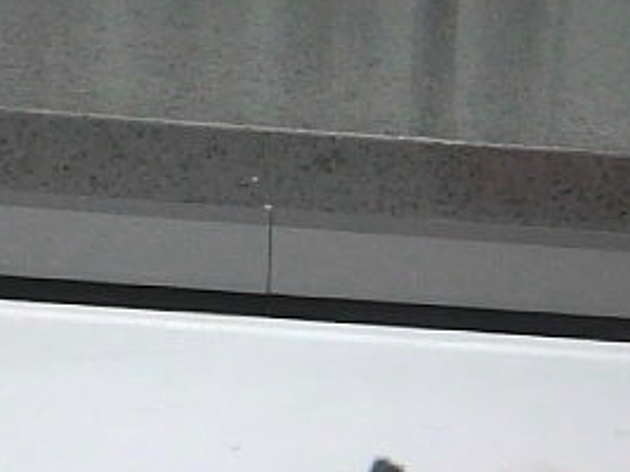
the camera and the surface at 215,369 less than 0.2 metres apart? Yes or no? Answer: No
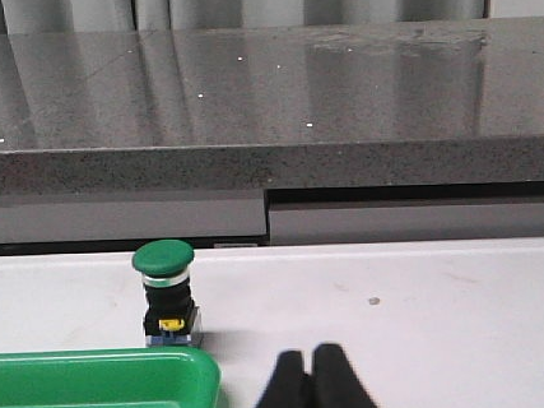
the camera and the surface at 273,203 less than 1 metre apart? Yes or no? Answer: Yes
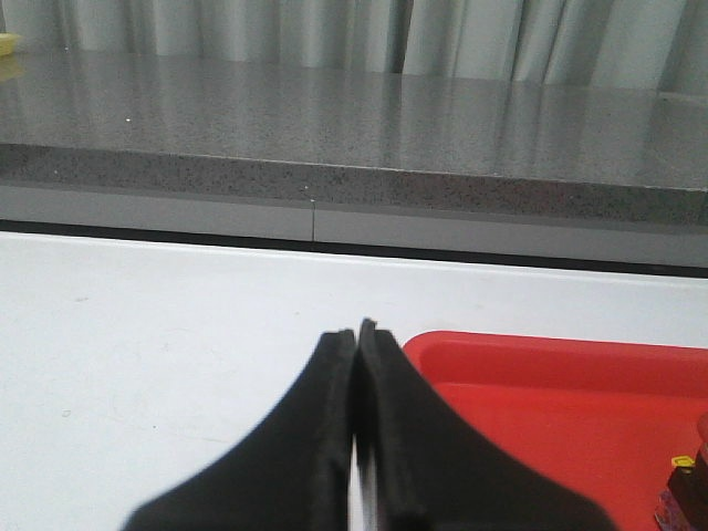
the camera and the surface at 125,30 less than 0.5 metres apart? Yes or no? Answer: No
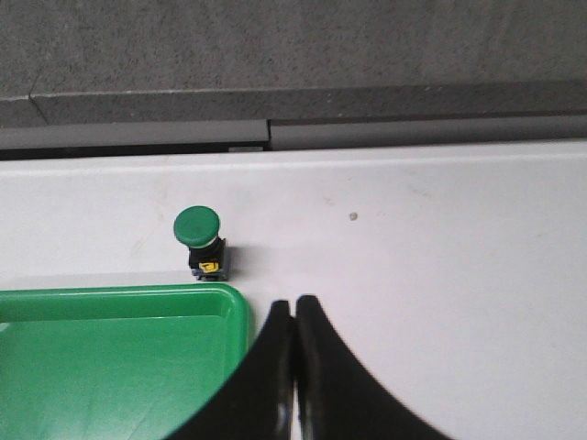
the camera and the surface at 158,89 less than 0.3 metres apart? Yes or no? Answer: No
